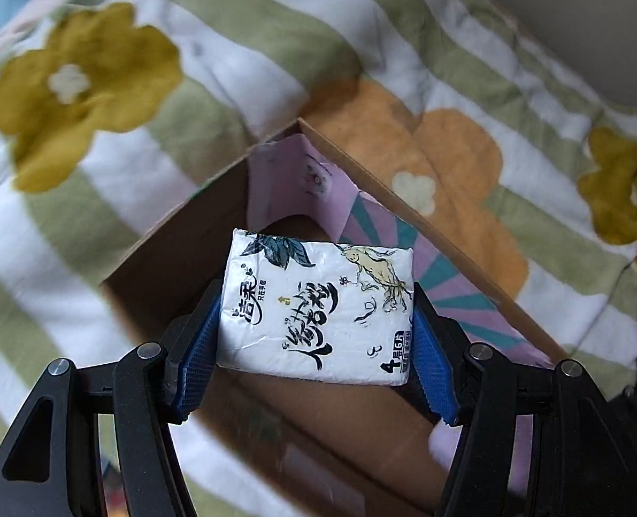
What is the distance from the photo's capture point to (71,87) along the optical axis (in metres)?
0.25

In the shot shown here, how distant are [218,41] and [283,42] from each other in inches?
2.80

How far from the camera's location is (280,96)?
27.2 cm

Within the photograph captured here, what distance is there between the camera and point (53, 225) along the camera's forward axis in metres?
0.22

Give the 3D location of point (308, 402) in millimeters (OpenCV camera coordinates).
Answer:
(-7, 118, 249)

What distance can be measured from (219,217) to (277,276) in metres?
0.13

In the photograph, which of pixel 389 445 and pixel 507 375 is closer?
pixel 507 375

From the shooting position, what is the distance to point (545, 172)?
0.31 m

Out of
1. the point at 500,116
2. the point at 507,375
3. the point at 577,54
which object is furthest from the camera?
the point at 577,54

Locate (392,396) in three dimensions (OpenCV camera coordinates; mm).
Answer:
(61, 117, 255)

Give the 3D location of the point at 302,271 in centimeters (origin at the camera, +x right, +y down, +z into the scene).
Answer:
(-0.5, 0.4, 10.2)

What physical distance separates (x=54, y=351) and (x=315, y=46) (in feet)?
1.27

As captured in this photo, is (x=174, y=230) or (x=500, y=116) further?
(x=500, y=116)

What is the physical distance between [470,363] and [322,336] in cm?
4.4

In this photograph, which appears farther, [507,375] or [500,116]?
[500,116]

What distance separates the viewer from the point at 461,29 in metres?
0.33

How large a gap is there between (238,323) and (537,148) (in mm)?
389

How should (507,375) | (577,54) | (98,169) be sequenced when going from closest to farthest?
(507,375) → (98,169) → (577,54)

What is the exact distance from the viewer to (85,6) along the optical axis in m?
0.26

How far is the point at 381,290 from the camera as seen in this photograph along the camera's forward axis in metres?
0.10

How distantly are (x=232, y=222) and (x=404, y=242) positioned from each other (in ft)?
0.40

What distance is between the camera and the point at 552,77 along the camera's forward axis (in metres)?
0.37

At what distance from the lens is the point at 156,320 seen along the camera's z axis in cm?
21.7
